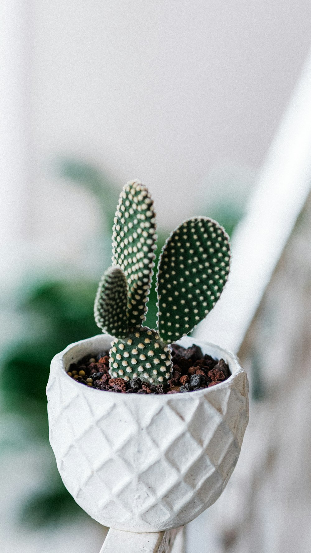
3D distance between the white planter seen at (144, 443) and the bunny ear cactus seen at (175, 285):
0.079 meters
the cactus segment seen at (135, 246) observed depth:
0.302 meters
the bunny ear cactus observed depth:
0.324 meters
